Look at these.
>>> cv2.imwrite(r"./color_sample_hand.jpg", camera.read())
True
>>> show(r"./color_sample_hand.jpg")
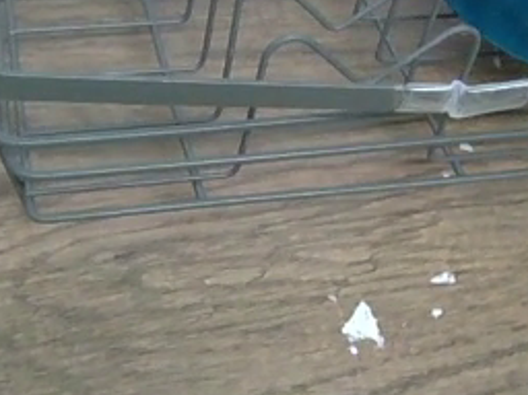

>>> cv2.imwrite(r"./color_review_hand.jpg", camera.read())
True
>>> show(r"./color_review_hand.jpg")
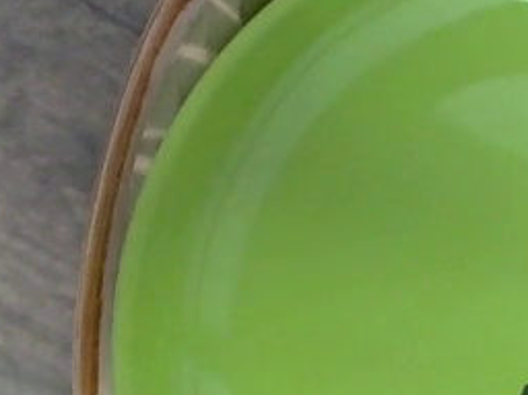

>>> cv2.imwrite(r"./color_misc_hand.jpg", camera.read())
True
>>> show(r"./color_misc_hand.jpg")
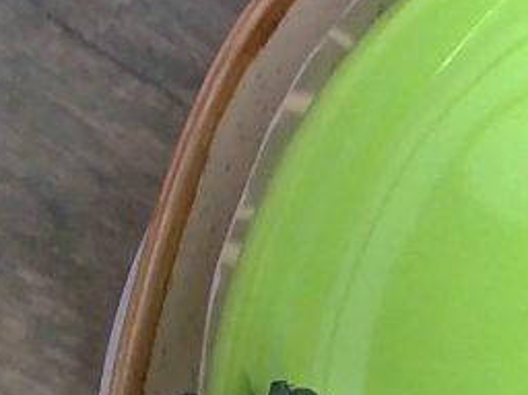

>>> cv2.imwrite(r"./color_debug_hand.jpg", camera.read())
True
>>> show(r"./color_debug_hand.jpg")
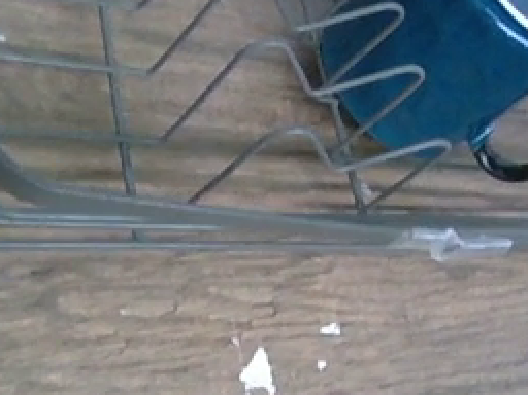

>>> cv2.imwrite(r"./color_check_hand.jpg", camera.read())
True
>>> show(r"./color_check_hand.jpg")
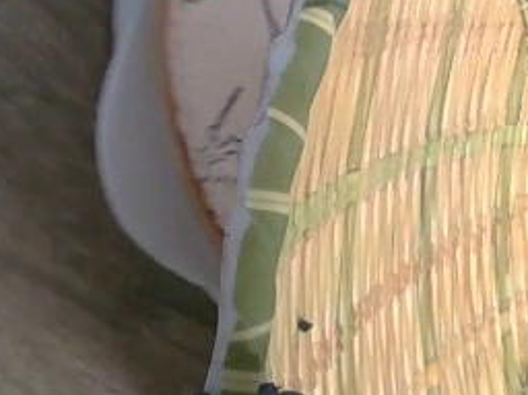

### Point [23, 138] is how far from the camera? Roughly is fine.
~187 millimetres

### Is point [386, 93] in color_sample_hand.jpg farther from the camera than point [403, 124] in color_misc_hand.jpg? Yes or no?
yes

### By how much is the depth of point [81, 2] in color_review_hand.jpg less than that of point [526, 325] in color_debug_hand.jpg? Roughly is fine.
228 millimetres

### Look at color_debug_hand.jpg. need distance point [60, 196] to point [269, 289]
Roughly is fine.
~172 millimetres

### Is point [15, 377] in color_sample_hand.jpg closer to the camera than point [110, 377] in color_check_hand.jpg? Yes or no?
no

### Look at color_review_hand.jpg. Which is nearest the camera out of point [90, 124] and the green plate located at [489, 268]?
the green plate located at [489, 268]

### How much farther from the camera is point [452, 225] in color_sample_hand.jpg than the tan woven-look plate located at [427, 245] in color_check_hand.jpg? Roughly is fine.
150 millimetres

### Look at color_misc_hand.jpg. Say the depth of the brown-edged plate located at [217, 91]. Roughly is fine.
~105 millimetres

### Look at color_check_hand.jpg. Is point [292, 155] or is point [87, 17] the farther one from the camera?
point [87, 17]

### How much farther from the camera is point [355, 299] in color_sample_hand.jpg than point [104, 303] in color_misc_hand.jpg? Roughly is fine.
173 millimetres

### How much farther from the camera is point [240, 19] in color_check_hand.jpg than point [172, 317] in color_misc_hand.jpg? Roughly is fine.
93 millimetres

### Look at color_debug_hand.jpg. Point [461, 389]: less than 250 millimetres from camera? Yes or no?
no

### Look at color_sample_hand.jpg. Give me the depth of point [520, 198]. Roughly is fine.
~360 millimetres

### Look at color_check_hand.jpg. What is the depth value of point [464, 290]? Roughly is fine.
~212 millimetres

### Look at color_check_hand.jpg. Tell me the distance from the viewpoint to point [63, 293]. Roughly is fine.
~192 millimetres

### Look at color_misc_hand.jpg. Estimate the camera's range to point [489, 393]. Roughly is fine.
~120 millimetres

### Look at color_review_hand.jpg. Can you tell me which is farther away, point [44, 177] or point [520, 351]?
point [44, 177]

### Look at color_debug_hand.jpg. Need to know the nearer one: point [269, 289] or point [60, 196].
point [60, 196]

